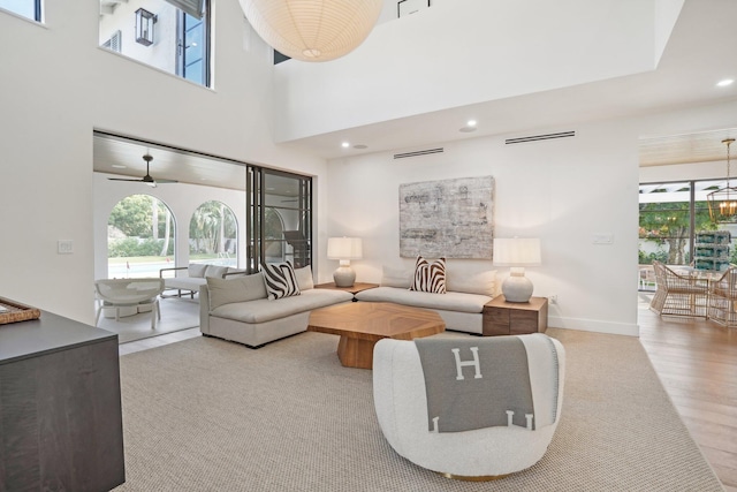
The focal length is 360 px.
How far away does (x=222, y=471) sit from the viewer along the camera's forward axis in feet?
6.05

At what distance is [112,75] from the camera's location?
3.66 meters

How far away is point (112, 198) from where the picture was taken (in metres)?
7.68

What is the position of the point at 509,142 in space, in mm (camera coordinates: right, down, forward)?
(1902, -1397, 4914)

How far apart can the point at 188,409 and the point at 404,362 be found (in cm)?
171

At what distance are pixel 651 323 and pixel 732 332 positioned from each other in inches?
31.6

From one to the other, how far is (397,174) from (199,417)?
173 inches

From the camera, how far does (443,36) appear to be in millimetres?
3967

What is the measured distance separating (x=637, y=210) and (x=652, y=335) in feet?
5.03

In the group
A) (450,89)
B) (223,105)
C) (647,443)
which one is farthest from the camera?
(223,105)

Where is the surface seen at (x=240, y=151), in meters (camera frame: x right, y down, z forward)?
(-1.74, -1.28, 4.93)

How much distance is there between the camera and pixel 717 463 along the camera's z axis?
6.30ft

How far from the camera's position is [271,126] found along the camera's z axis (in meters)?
5.39

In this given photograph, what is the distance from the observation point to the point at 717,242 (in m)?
6.72

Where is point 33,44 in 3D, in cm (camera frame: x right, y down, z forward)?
(-291, -175, 317)

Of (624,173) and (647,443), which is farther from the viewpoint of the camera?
(624,173)

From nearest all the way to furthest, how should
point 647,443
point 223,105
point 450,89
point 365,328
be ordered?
1. point 647,443
2. point 365,328
3. point 450,89
4. point 223,105

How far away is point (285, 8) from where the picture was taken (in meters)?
1.81

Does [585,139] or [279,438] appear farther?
[585,139]

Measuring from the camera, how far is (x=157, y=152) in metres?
5.46

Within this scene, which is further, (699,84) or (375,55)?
(375,55)

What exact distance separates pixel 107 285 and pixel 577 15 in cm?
617

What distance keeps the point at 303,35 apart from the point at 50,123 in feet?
9.28
